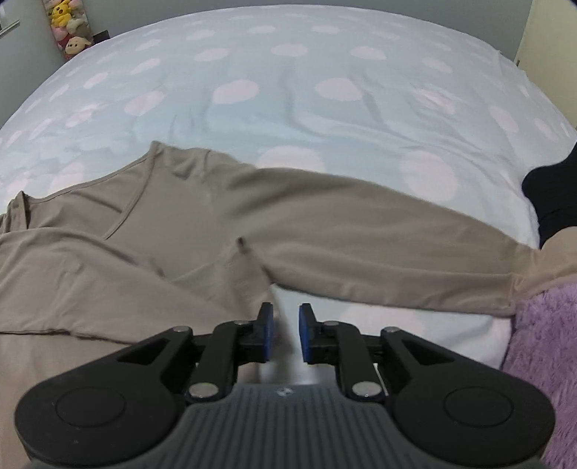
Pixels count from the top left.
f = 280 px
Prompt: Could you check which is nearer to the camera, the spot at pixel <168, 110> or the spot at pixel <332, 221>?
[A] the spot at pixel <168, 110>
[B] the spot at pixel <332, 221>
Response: B

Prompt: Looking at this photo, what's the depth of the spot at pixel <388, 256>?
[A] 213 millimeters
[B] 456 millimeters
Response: A

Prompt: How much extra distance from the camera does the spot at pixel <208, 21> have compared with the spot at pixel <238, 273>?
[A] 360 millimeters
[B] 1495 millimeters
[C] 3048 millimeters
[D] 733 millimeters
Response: A

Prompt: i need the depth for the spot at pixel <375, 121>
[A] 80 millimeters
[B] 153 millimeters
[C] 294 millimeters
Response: C

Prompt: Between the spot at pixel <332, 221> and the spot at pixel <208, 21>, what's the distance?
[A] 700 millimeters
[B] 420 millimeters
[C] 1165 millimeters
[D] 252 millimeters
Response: A

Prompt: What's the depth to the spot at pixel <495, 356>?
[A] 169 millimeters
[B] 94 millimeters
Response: A

